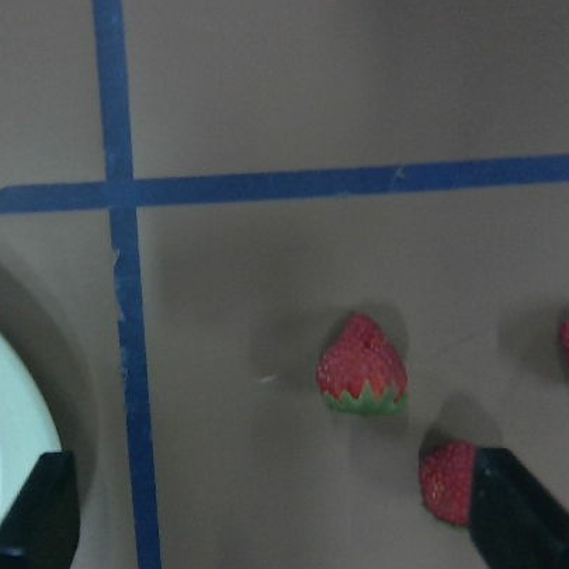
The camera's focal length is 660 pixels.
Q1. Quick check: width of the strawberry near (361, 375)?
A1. 2.9cm

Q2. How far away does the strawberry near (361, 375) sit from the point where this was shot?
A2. 22.5cm

